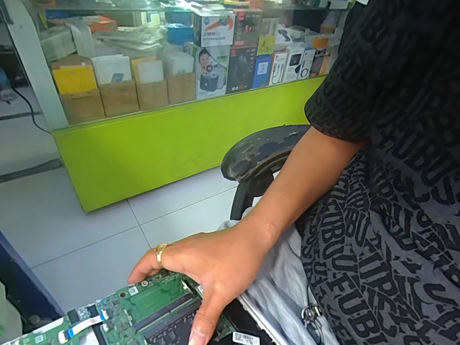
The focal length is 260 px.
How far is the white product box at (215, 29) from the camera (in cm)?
99.5
